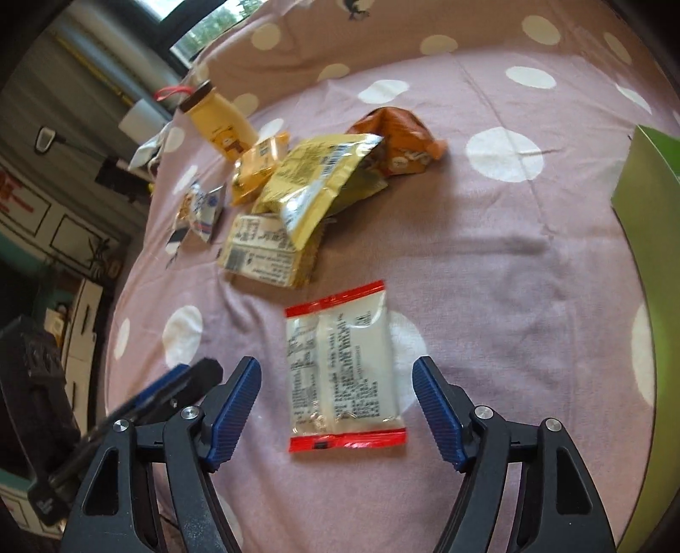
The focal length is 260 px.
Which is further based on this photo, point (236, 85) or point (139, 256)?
point (236, 85)

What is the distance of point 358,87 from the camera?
0.936 feet

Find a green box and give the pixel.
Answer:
[650,212]

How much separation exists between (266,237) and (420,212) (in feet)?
0.39

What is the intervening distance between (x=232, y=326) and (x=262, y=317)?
1.29 inches

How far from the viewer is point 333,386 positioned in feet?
0.49

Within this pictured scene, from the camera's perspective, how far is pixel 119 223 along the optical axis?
1511 millimetres

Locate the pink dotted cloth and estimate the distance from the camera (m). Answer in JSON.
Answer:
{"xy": [489, 263], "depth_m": 0.135}

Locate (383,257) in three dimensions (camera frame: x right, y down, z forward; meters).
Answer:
(0.029, -0.022, 0.170)

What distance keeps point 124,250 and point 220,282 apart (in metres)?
2.27

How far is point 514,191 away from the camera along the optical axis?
0.14 meters

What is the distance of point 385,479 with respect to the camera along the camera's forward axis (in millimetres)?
112

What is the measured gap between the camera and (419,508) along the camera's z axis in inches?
3.79

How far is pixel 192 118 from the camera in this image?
274 millimetres

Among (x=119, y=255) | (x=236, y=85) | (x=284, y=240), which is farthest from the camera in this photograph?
(x=119, y=255)

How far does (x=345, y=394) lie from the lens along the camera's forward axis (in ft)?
0.47

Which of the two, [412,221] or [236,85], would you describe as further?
[236,85]

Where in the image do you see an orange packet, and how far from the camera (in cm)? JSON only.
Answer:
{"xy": [400, 140], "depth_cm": 14.6}

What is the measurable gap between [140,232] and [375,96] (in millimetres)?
2173

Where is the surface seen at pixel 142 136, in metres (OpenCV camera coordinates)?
(-0.818, -0.644, 0.719)
